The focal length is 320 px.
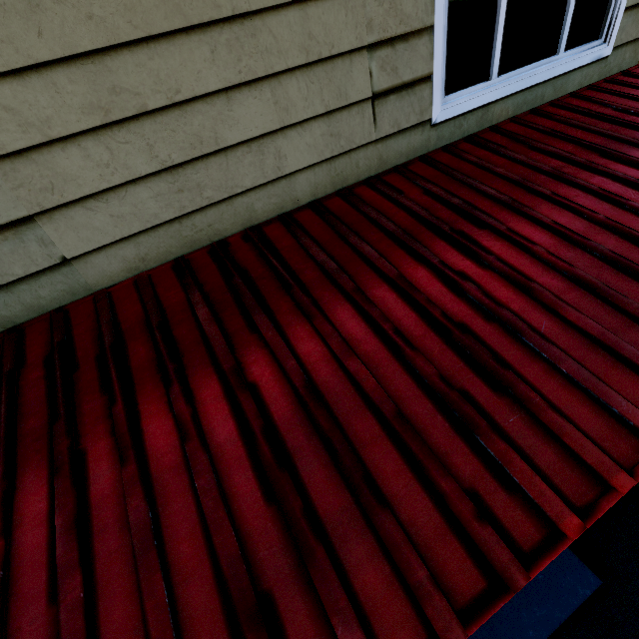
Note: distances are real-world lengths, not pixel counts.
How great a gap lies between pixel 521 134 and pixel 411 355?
224 centimetres

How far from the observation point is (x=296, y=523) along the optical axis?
1039 mm

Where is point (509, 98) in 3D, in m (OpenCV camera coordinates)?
(1.51, -1.76, 2.54)

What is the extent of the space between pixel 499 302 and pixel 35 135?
7.34 ft

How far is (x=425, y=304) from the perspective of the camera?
5.03ft

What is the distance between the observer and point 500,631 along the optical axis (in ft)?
10.1

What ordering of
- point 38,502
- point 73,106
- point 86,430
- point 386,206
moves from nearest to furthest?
point 38,502
point 86,430
point 73,106
point 386,206

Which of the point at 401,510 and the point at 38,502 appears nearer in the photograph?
the point at 401,510

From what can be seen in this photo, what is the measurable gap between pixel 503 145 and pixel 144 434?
9.66 feet

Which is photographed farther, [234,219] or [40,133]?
[234,219]

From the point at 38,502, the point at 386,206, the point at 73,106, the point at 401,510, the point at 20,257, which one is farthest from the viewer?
the point at 386,206

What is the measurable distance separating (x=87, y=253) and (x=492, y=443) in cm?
213

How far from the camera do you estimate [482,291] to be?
5.16 ft

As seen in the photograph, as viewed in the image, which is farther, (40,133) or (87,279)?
(87,279)

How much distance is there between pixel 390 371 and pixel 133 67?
179cm

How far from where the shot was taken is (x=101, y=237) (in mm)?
1723

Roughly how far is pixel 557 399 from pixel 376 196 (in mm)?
1561

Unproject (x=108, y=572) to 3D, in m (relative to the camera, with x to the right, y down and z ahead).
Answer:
(-0.68, 0.82, 1.03)

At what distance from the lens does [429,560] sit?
97cm

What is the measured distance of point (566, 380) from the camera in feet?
4.13

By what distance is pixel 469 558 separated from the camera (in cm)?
96

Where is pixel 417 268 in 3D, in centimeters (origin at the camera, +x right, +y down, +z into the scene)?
(53, -28, 171)

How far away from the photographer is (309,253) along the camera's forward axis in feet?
6.14
